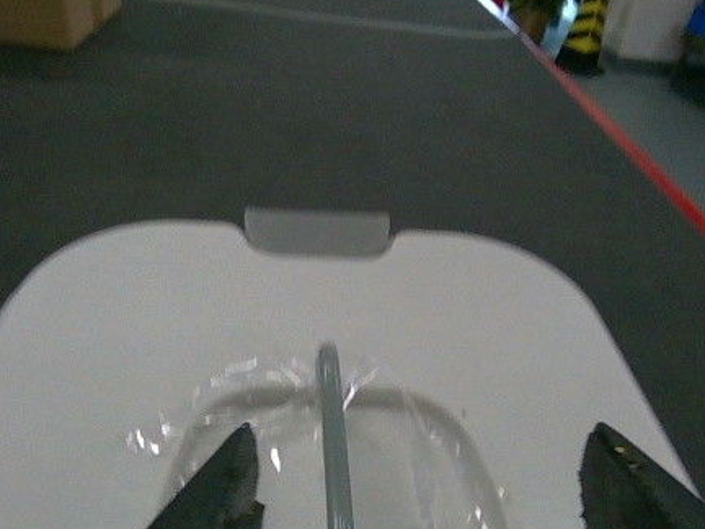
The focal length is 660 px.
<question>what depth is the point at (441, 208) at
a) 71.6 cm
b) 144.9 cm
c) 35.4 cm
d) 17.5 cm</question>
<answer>a</answer>
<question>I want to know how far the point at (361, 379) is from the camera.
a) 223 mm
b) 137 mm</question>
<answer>a</answer>
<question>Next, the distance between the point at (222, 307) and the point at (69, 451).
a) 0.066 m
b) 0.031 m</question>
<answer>a</answer>
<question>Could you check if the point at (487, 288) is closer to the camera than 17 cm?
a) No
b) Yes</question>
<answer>a</answer>
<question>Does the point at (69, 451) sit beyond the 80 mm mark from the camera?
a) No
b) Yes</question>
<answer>b</answer>
